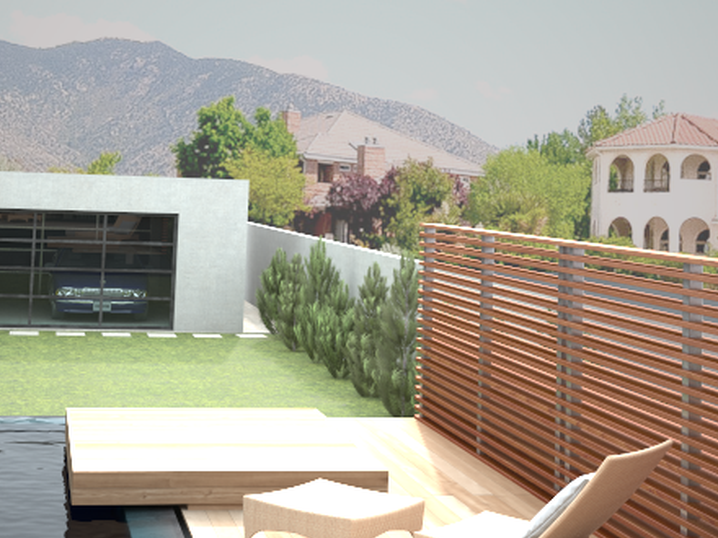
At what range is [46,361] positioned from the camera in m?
21.6

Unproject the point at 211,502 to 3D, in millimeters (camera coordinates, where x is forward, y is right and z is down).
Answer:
(9367, -929, 1443)

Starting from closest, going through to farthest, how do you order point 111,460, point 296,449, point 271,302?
point 111,460, point 296,449, point 271,302

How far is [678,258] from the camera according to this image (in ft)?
26.0

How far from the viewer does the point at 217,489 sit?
9.37 meters

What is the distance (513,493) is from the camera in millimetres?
10259

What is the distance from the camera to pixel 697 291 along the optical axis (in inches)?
306

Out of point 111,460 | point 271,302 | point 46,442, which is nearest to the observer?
point 111,460

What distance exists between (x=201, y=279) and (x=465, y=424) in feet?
50.1

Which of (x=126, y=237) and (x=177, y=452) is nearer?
(x=177, y=452)

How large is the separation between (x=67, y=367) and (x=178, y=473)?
39.3 feet

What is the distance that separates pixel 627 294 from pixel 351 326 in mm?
12346

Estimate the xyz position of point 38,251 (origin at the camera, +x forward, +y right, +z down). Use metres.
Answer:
(26.09, -5.77, -0.31)

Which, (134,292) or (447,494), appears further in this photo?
(134,292)

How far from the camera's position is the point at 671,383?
8.04 m

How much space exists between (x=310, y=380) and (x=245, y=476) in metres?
11.1

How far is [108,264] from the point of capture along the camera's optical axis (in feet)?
86.5

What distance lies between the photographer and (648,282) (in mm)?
8324

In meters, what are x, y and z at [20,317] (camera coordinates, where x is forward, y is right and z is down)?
(26.11, -6.05, 0.84)

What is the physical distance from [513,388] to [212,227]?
643 inches

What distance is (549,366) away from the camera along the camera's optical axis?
1008 cm

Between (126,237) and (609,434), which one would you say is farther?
(126,237)

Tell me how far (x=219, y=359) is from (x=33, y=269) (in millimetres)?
5264
